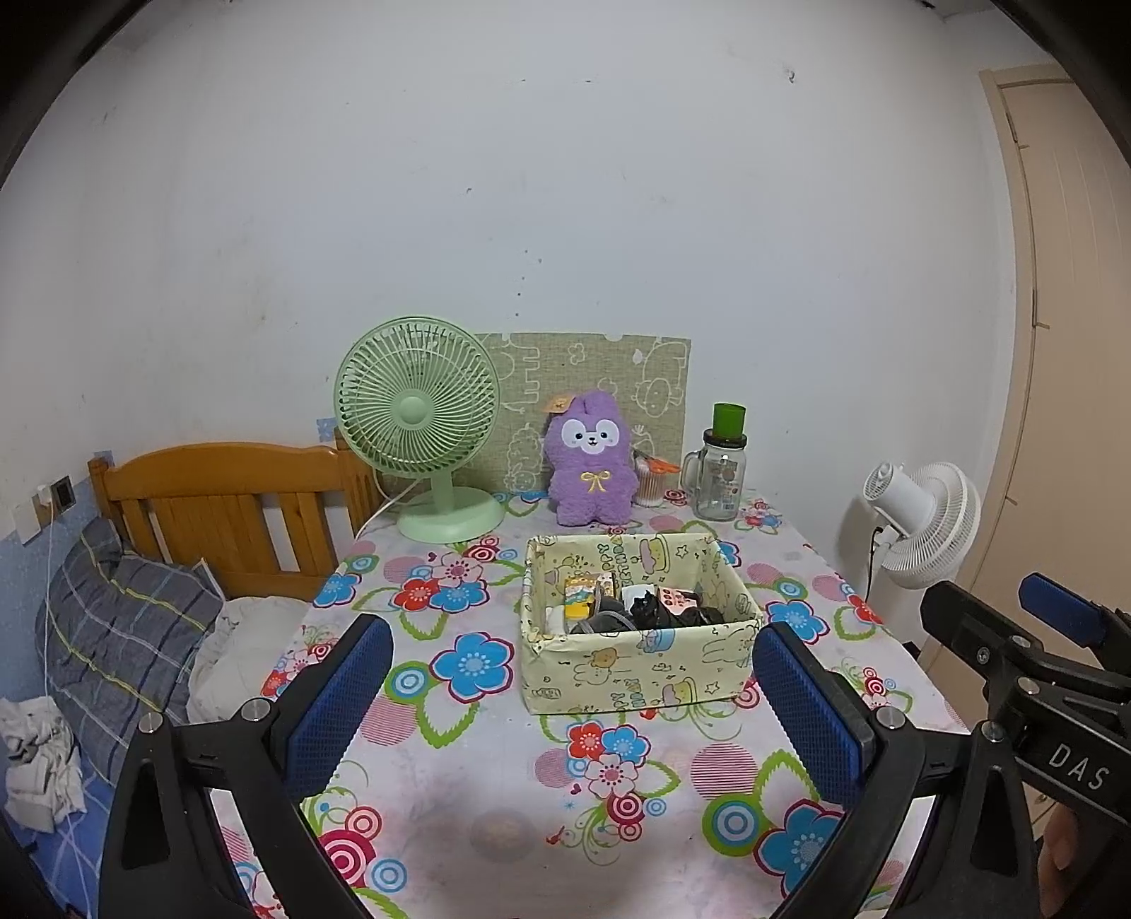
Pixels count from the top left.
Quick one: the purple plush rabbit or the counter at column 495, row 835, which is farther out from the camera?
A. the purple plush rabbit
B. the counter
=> A
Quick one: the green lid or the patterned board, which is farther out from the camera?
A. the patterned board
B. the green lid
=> A
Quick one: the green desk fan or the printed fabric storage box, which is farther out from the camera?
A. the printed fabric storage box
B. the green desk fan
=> B
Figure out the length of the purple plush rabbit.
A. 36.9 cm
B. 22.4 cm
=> B
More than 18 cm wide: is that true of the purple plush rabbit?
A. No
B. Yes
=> A
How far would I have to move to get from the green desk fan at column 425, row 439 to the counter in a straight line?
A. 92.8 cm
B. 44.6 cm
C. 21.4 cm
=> B
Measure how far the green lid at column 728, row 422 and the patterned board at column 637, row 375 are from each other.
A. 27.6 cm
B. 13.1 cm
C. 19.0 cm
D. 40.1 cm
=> C
